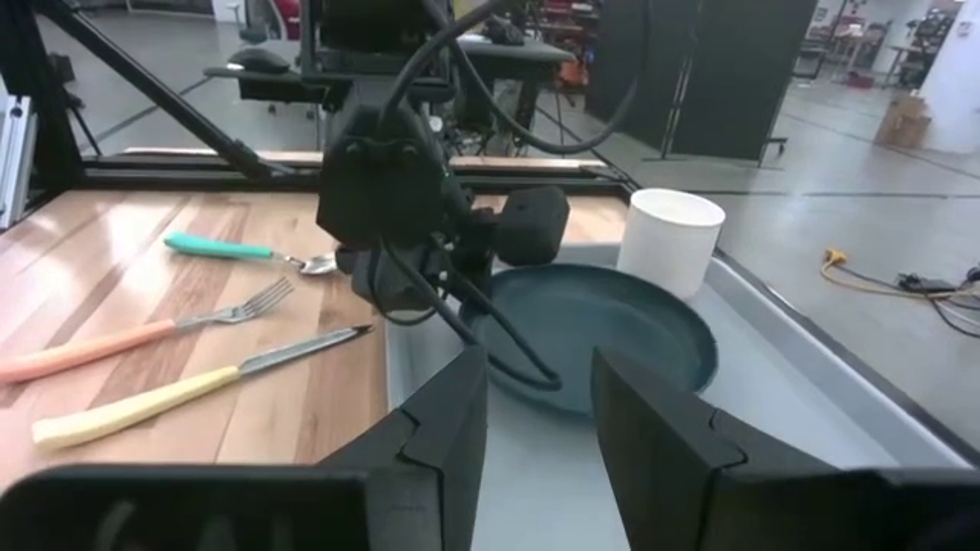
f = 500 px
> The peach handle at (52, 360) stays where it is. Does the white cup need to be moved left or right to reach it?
Left.
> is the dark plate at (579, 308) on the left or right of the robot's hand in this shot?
Right.
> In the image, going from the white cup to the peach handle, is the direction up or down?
Down.
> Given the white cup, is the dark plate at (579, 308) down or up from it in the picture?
Down.
